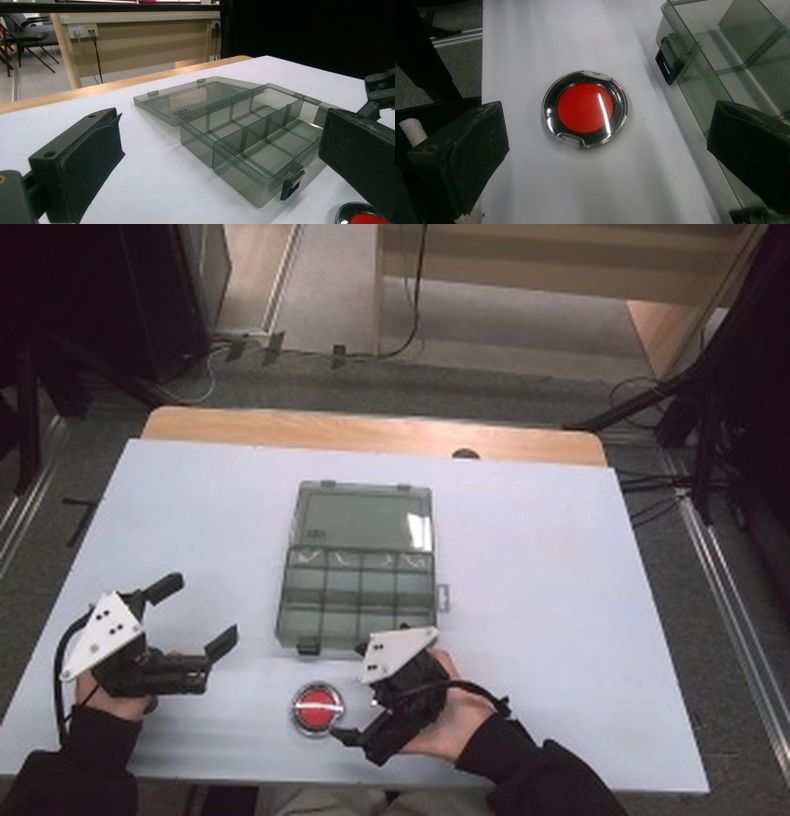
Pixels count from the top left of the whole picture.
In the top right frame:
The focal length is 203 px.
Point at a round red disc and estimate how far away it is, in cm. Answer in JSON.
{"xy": [584, 108], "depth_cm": 14.6}
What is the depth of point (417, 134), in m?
0.239
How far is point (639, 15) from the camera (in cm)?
19.9
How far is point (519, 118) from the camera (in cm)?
15.1
